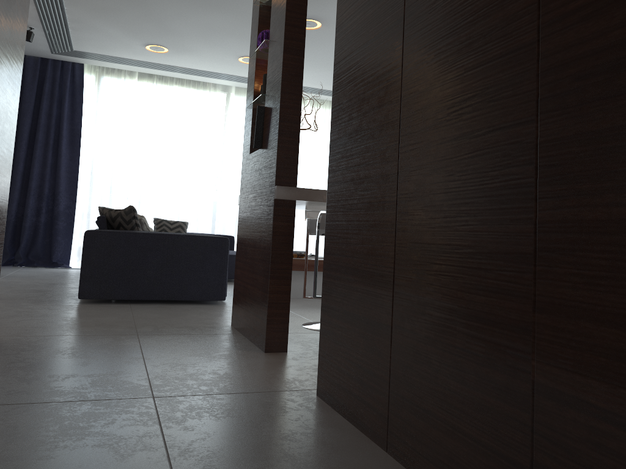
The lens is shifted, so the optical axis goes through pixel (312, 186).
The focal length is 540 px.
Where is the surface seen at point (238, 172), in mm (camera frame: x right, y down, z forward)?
(-1028, -192, 7474)

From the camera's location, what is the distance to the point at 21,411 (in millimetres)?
1514

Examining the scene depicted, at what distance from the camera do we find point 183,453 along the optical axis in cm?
129

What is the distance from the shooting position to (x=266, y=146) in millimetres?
2708

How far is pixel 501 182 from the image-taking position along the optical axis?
3.43ft

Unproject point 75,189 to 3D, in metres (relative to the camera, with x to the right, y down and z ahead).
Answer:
(-2.95, 0.03, 6.70)

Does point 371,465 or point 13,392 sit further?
point 13,392

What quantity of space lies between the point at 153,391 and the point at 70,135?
571cm

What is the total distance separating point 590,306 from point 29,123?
696cm

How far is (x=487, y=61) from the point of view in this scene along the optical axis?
1.12m

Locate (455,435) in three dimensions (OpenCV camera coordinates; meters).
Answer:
(0.29, 0.51, 1.11)

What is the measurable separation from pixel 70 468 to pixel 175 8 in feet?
14.6

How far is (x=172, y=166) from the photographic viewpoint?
23.6 feet

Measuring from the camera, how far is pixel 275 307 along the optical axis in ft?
8.12

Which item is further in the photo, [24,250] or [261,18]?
[24,250]

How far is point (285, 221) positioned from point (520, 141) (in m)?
1.62

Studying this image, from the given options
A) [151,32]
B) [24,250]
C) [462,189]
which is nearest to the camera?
[462,189]

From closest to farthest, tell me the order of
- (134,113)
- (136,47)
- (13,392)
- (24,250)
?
(13,392) → (136,47) → (24,250) → (134,113)

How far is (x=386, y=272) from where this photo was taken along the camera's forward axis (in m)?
1.45

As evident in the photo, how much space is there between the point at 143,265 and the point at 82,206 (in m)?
3.48

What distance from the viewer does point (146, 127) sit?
7116 mm

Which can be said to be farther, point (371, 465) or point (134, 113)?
point (134, 113)

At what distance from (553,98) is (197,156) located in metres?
6.70
